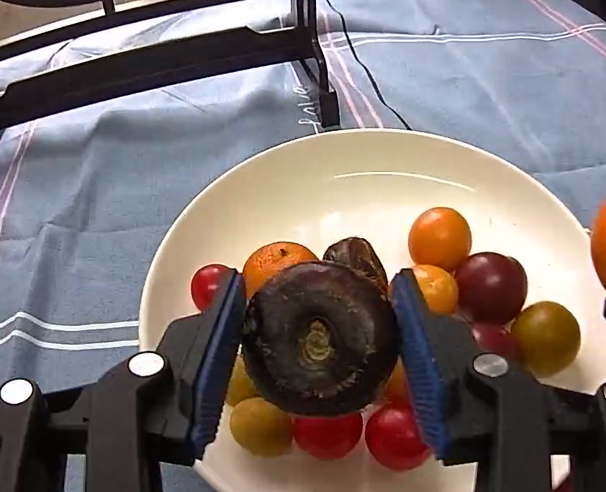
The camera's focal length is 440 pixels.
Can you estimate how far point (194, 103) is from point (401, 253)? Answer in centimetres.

roughly 24.6 centimetres

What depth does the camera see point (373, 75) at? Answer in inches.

That's 15.9 inches.

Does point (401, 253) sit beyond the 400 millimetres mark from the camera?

Nope

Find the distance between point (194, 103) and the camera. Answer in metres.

0.390 metres or so.

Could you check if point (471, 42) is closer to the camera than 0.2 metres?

Nope

